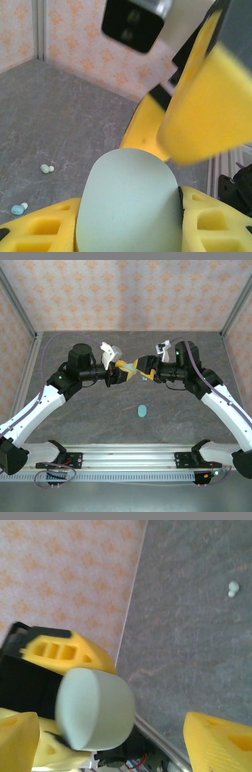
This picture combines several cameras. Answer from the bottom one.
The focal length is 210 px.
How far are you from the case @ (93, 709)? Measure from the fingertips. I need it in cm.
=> About 1.1 cm.
